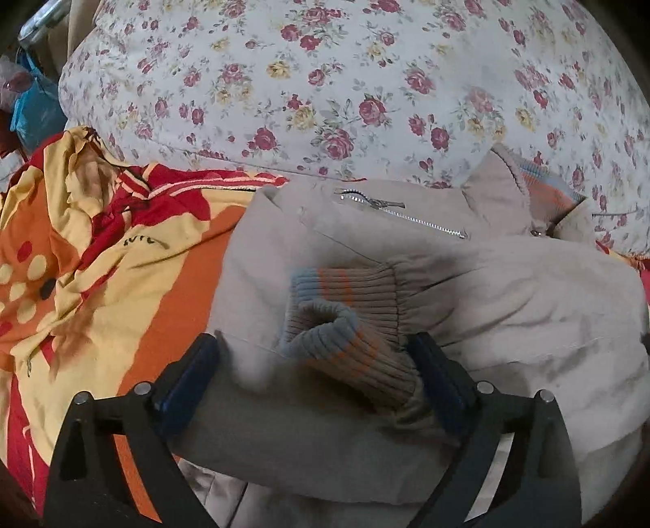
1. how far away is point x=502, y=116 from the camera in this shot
15.7 centimeters or so.
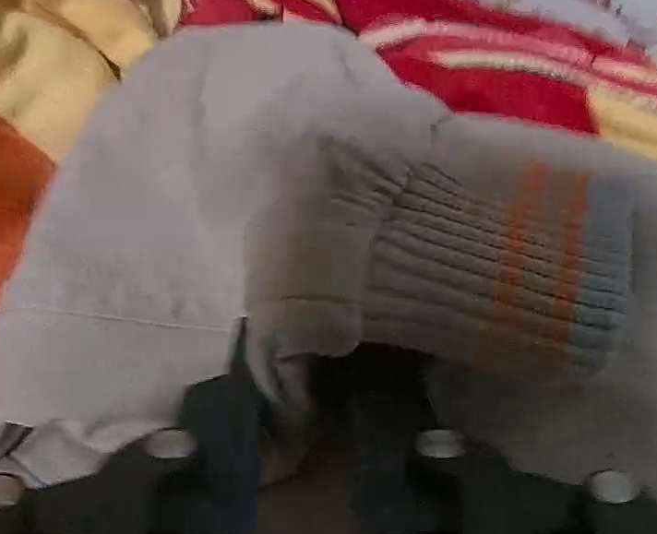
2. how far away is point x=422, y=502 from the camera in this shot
7.6 centimeters or so.
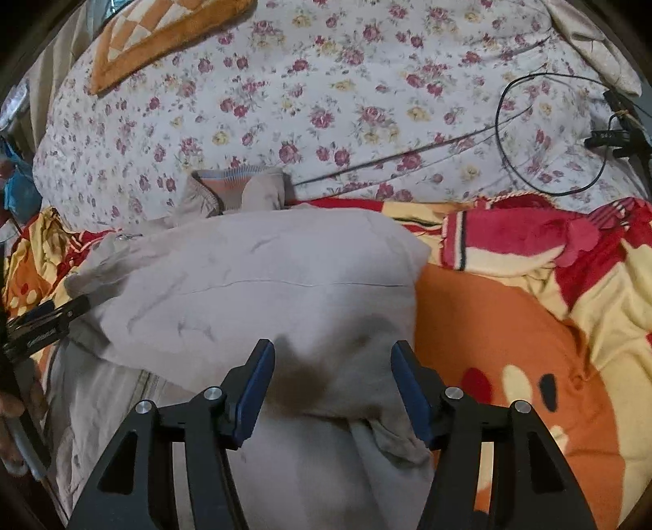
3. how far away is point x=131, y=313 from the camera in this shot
15.8 centimeters or so.
